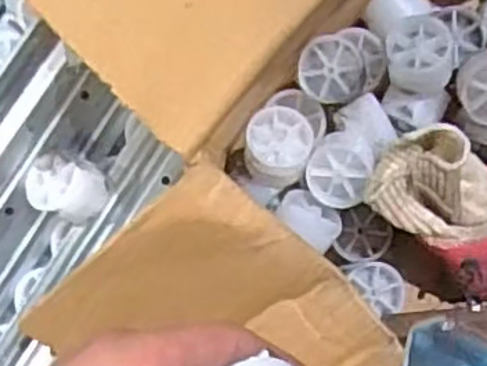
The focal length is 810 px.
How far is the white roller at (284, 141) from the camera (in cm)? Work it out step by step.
Edges: (279, 105), (279, 188)
Real span ≈ 4.3 cm
Span in the image = 188 - 105 = 83 px
Depth = focal length * real span / span in the image = 810 * 4.3 / 83 = 42.0 cm
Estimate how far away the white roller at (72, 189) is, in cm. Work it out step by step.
Edges: (26, 173), (107, 202)
Real span ≈ 4.4 cm
Span in the image = sqrt((107 - 26)^2 + (202 - 173)^2) = 86 px
Depth = focal length * real span / span in the image = 810 * 4.4 / 86 = 41.4 cm
